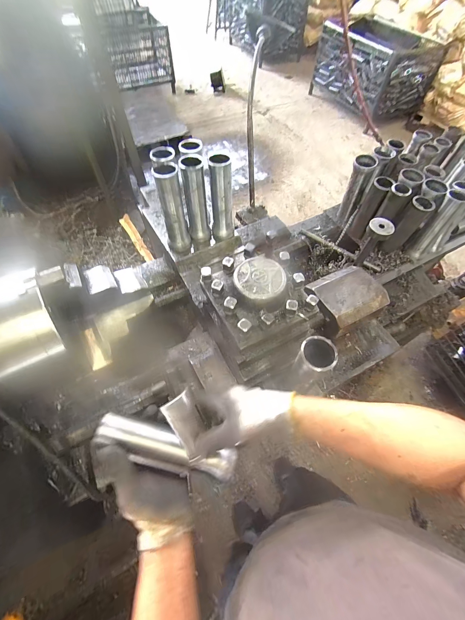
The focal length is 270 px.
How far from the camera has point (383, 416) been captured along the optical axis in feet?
1.04

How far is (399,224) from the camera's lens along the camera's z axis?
70.0 cm

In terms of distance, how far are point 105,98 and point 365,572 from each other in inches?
95.40

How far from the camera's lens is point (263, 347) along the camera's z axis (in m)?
0.48

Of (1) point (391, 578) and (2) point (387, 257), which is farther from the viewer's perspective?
(2) point (387, 257)

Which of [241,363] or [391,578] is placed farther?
[241,363]

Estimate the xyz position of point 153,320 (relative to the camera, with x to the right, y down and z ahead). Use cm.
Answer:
(-21.2, 2.7, 72.3)

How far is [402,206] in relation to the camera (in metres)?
0.67

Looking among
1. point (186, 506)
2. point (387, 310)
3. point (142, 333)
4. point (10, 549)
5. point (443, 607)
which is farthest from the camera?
point (387, 310)

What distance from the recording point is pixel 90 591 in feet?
3.42

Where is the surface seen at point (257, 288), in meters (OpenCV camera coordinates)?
(0.038, -0.033, 0.411)

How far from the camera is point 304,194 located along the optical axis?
2.19 meters

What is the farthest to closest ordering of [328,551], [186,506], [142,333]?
[142,333] → [186,506] → [328,551]

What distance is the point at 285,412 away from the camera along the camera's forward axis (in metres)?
0.34

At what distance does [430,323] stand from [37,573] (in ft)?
5.48

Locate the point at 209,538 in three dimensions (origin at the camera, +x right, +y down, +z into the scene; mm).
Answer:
(-94, 943, 1110)

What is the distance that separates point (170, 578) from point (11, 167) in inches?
97.51

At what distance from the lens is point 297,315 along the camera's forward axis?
44.1 cm

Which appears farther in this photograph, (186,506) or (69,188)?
(69,188)

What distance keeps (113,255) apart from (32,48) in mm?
1285

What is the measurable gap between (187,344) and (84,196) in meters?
2.07

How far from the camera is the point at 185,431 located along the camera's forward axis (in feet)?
1.20

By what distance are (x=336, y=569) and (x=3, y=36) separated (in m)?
2.60
